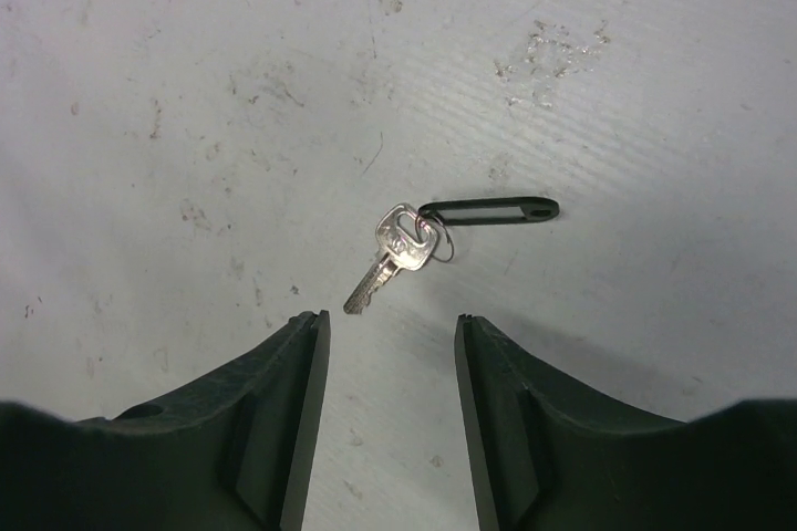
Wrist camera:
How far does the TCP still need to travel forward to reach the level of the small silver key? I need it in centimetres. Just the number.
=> 4.4
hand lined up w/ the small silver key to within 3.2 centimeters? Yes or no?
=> Yes.
